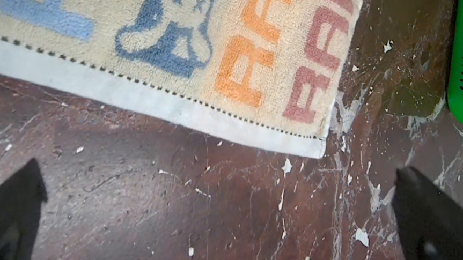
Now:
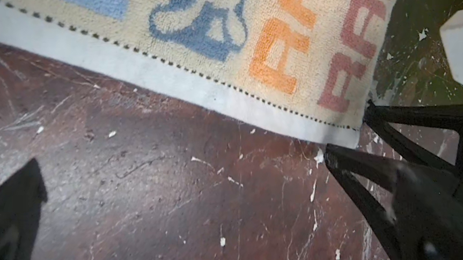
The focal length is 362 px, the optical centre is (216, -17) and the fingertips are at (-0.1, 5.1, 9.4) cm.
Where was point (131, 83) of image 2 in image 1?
[98, 101]
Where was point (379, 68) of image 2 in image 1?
[344, 80]
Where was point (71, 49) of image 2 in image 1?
[38, 70]
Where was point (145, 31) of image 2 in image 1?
[111, 51]
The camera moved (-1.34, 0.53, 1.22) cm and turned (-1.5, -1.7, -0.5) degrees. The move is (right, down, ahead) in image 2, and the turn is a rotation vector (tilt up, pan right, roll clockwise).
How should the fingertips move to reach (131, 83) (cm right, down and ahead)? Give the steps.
In image 1: (98, 101)
Lens distortion: small
Without the rotation = (98, 101) rotated by (1.5, 1.7, 0.5) degrees = (110, 89)
Shift in x = 110 - 131 = -21 px
Pixels from centre = 110 - 216 = -106 px
Depth = (focal length × move right - pixels from centre × move ahead) / shift = (362 × (-1.34) - (-106) × 1.22) / (-21) = (-485.08 - (-129.32)) / (-21) = -355.76 / (-21) = 16.9 cm
Right of the camera ≈ -4.0 cm
Down from the camera ≈ 4.4 cm
Offset = (right, down, depth) - fingertips = (-4.0, 4.4, 16.9) - (-0.1, 5.1, 9.4) = (-3.9, -0.7, 7.5) cm
Would closing now pinch that exact spot? no
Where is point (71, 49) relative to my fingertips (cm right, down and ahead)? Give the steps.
In image 1: (38, 70)
Lens distortion: small
Without the rotation = (38, 70) rotated by (1.5, 1.7, 0.5) degrees = (51, 57)
Shift in x = 51 - 71 = -20 px
Pixels from centre = 51 - 216 = -165 px
Depth = (focal length × move right - pixels from centre × move ahead) / shift = (362 × (-1.34) - (-165) × 1.22) / (-20) = (-485.08 - (-201.3)) / (-20) = -283.78 / (-20) = 14.2 cm
Right of the camera ≈ -5.7 cm
Down from the camera ≈ 2.4 cm
Offset = (right, down, depth) - fingertips = (-5.7, 2.4, 14.2) - (-0.1, 5.1, 9.4) = (-5.6, -2.7, 4.8) cm
Would closing now pinch that exact spot? no
